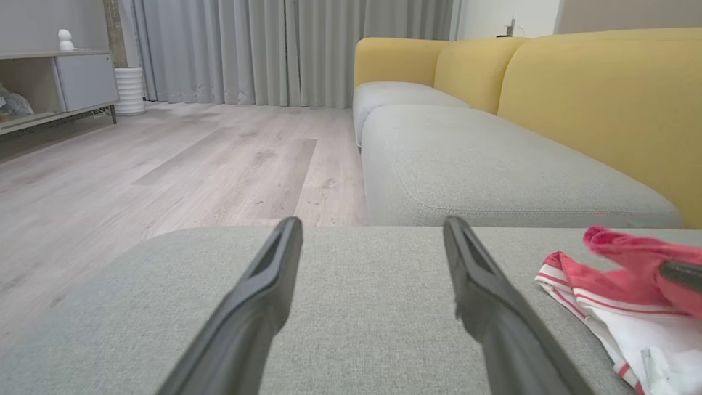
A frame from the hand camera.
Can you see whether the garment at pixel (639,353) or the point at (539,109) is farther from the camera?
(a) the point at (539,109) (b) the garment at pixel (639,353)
(a) the point at (539,109)
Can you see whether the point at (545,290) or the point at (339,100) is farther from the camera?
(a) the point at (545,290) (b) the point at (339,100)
(b) the point at (339,100)
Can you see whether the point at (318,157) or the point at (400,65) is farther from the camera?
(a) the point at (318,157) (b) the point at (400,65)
(b) the point at (400,65)
